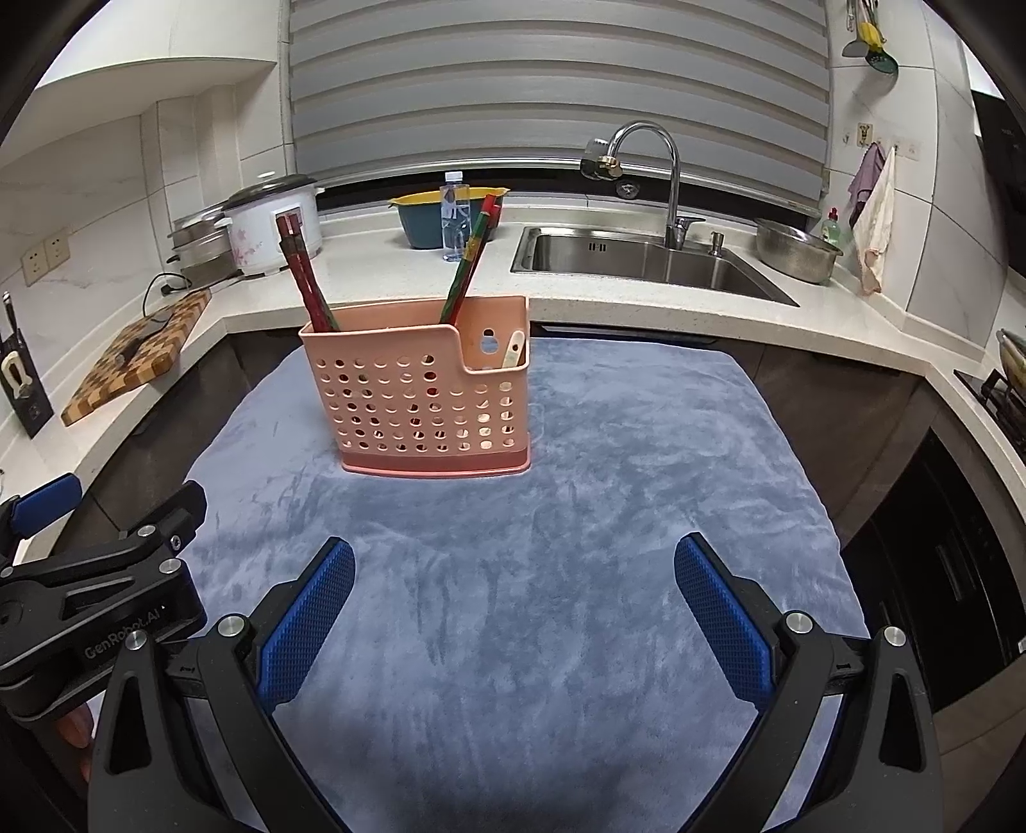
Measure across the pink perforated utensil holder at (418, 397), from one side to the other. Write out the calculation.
True span: about 15.8 cm
Opposite edges: (413, 300), (420, 477)
Span in the image = sqrt((420 - 413)^2 + (477 - 300)^2) = 177 px
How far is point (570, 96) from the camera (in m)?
0.777
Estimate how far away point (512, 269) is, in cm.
66.4
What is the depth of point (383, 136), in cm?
86.8
